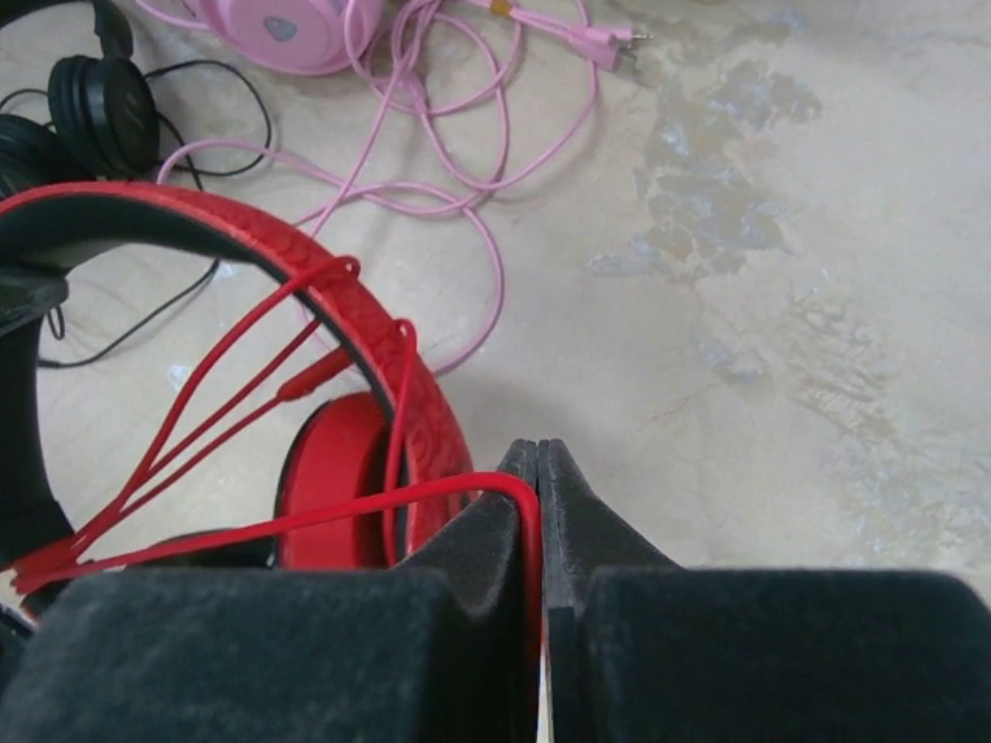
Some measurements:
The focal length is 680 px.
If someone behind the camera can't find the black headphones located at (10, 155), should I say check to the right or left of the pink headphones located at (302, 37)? left
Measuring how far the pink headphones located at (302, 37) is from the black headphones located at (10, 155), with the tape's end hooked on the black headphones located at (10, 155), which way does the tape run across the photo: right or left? right
